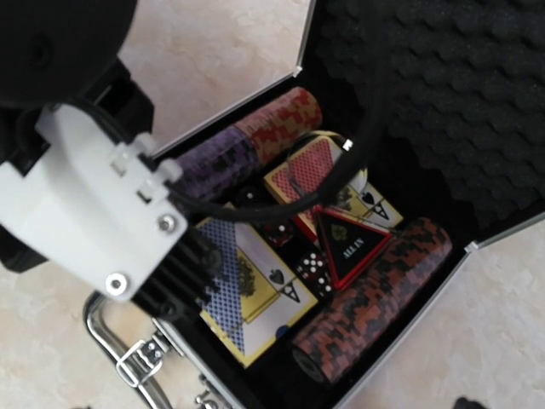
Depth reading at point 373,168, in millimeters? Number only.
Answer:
324
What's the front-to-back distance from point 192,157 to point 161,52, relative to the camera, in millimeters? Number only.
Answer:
89
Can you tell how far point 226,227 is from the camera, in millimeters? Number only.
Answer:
288
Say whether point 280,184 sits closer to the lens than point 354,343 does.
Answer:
No.
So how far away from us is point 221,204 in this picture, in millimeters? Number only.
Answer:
297
